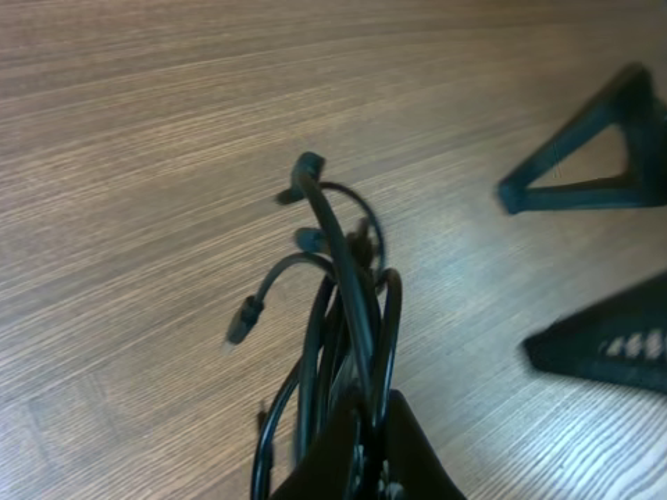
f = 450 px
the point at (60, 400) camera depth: 28.9 centimetres
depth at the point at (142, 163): 33.6 centimetres
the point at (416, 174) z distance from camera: 41.7 centimetres
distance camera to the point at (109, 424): 29.5 centimetres
